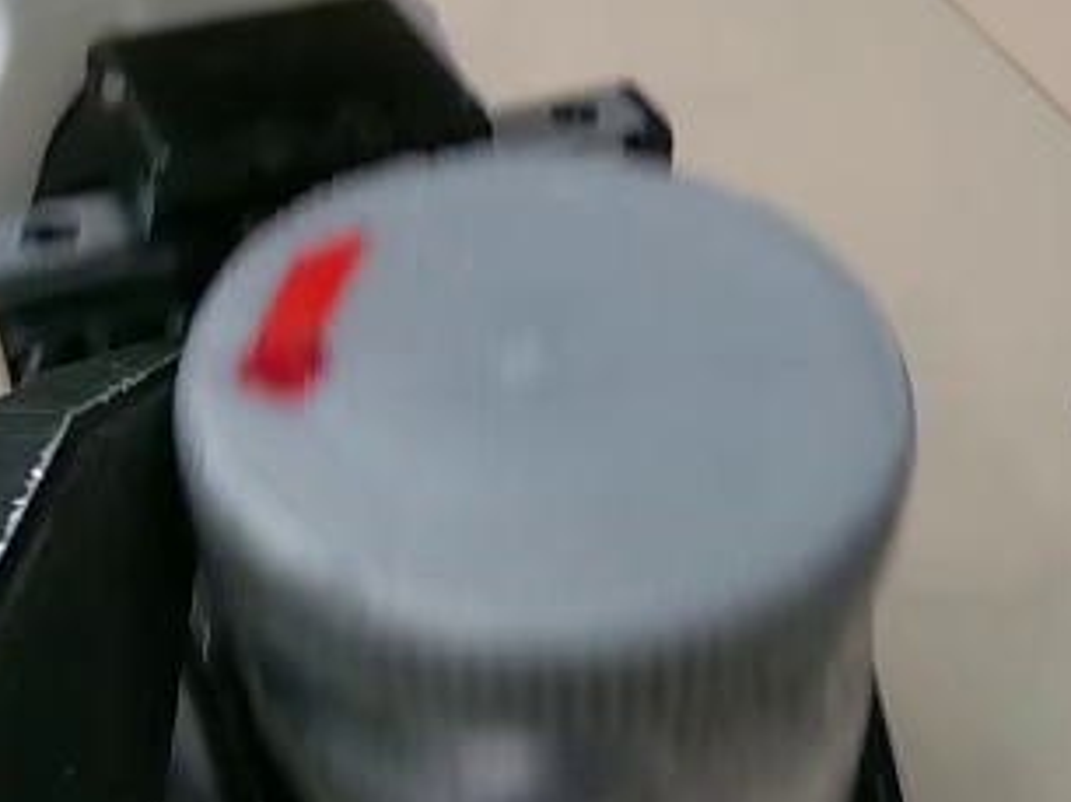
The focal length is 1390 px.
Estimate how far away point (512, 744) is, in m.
0.08
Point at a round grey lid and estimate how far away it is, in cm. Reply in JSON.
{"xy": [533, 418], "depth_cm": 8.4}
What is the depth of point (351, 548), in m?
0.08
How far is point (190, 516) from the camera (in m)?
0.09
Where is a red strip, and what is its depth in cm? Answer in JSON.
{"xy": [285, 358], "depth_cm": 8.8}
